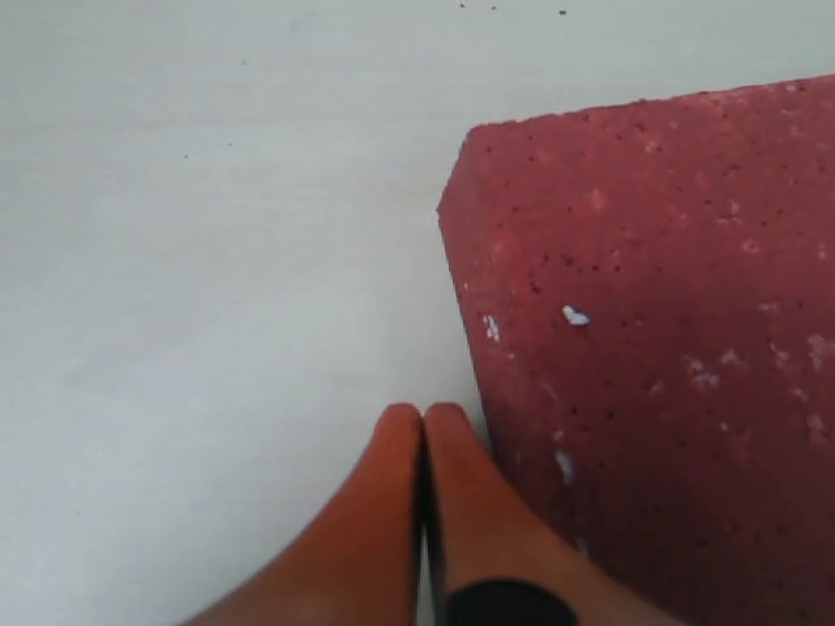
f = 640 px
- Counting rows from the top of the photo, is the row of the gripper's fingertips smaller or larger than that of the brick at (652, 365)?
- larger
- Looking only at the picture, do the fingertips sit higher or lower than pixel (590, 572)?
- higher
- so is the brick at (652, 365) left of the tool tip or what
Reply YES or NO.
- NO
